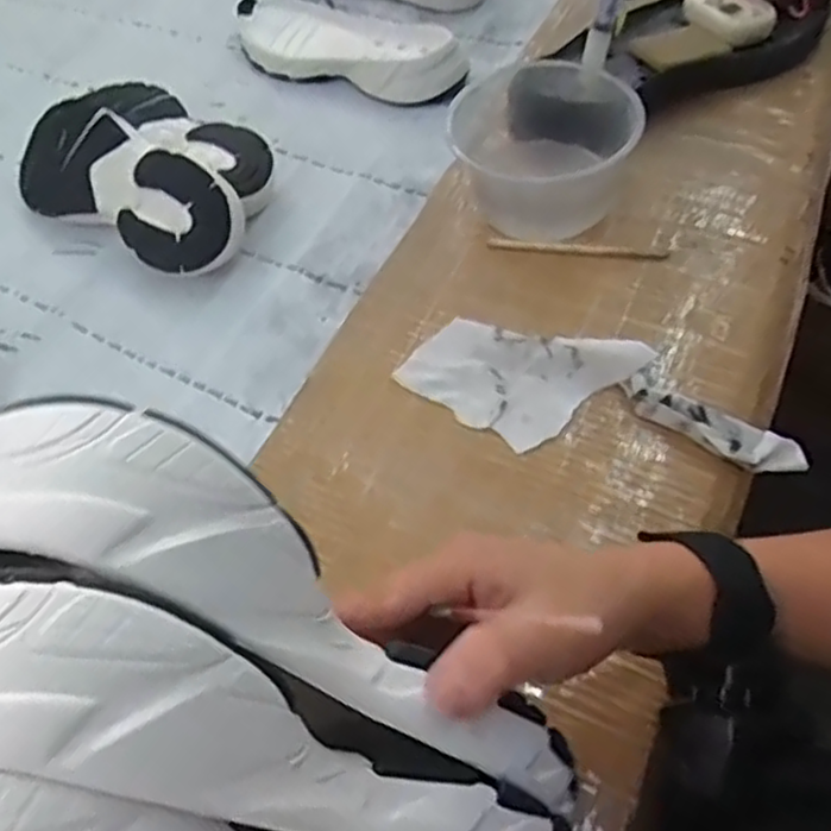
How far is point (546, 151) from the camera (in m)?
0.573
